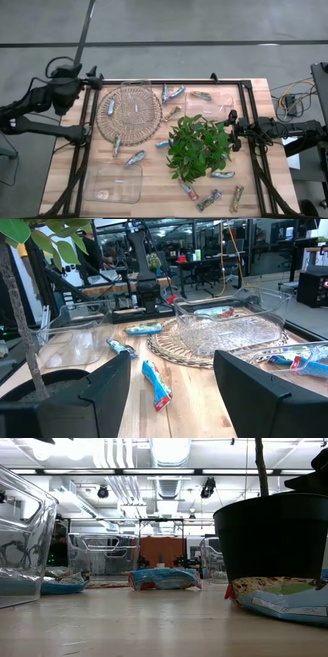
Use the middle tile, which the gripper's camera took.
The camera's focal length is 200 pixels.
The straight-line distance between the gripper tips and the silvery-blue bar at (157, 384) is 0.246 meters.
